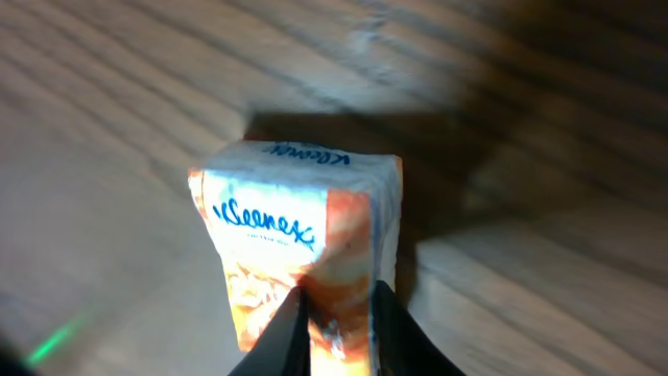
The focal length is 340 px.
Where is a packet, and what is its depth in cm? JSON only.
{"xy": [297, 202], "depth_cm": 8.5}
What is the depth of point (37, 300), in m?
0.25
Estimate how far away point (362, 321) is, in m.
0.09
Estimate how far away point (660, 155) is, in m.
0.07
